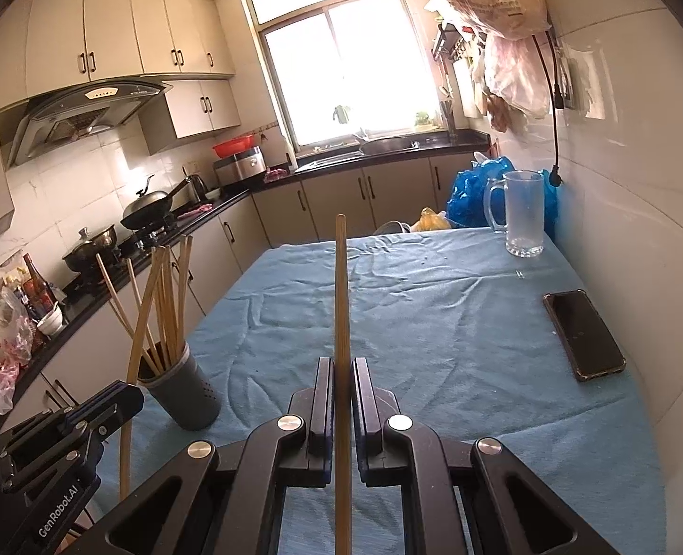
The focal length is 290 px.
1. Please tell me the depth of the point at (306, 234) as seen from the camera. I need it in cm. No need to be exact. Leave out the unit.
181
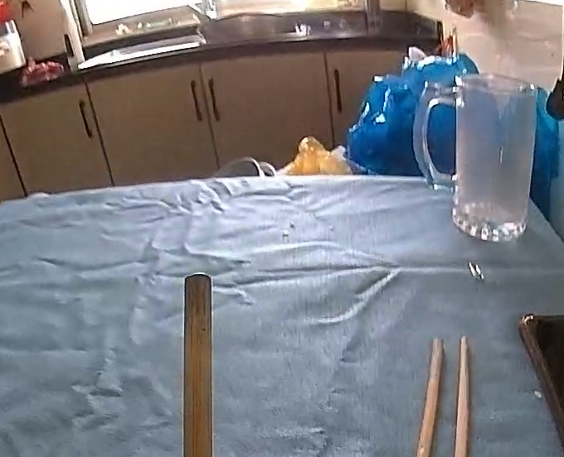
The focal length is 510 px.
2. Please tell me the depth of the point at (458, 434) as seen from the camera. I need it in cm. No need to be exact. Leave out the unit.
27
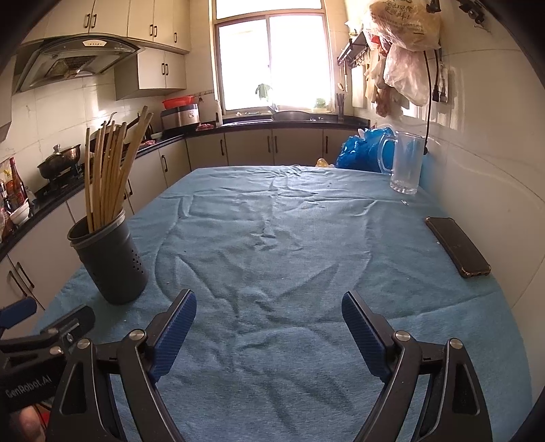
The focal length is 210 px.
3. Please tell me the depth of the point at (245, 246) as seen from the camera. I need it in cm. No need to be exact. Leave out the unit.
29
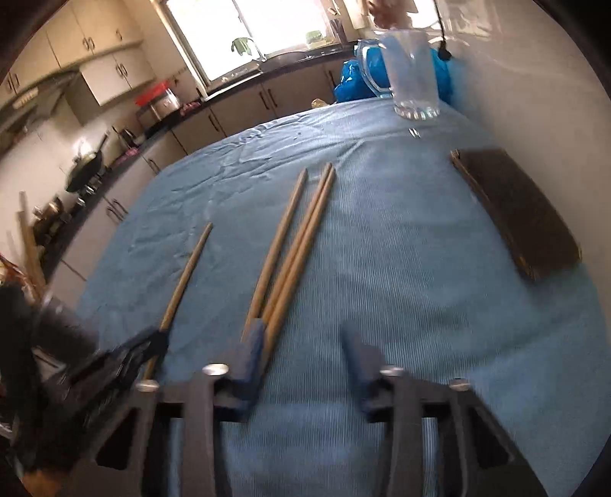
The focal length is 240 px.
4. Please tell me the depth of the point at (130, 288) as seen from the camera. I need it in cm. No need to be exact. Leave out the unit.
25
